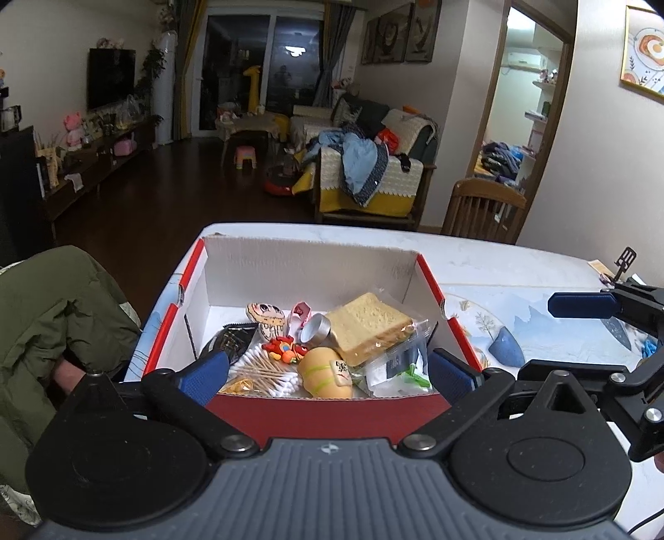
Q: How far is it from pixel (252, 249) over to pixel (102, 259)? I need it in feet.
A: 5.8
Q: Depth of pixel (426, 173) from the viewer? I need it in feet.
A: 6.7
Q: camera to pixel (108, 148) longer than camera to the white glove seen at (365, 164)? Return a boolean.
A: White glove not found.
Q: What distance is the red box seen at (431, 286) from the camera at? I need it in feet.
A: 1.1
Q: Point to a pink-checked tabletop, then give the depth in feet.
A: Pink-checked tabletop not visible.
